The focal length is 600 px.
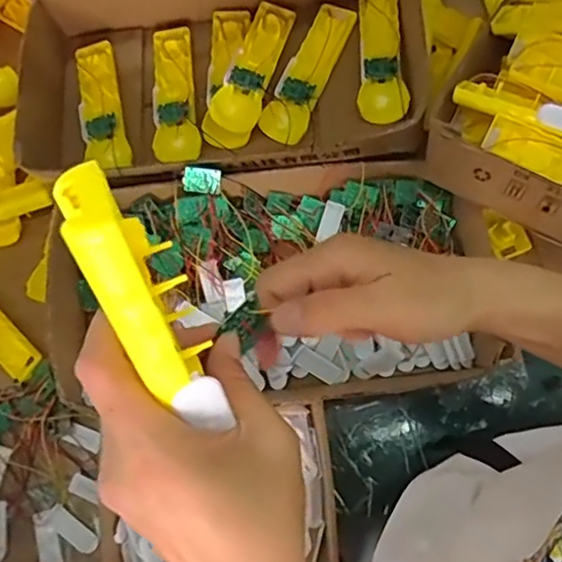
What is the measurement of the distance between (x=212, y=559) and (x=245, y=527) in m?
0.02

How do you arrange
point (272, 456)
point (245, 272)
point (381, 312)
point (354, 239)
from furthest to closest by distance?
1. point (245, 272)
2. point (354, 239)
3. point (381, 312)
4. point (272, 456)

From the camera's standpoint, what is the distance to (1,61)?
30.13 inches

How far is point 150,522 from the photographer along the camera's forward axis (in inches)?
9.10

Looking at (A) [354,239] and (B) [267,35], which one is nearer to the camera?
(A) [354,239]

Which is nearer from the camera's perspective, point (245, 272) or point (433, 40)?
point (245, 272)

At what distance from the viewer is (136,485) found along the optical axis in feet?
0.74

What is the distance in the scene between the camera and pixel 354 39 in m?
0.63

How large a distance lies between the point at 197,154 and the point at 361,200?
0.591ft

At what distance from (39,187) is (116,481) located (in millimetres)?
506

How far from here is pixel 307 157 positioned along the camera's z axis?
0.60m

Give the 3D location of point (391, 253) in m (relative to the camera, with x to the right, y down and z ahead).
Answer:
(0.058, -0.015, 0.314)

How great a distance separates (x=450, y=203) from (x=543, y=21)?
193mm

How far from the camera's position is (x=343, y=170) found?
61.6 centimetres

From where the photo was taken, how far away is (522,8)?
1.959ft

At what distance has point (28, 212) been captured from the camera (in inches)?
26.56

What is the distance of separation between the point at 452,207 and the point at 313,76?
0.655 feet

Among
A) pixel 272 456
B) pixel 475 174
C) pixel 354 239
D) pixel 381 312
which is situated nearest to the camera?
pixel 272 456

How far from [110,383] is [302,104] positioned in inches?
18.09

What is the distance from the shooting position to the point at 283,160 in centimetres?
60.1

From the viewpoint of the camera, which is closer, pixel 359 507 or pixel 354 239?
pixel 354 239

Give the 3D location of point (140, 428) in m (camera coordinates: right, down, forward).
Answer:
(-0.051, 0.054, 0.221)

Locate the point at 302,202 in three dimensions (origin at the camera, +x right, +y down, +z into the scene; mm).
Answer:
(24, -84, 646)
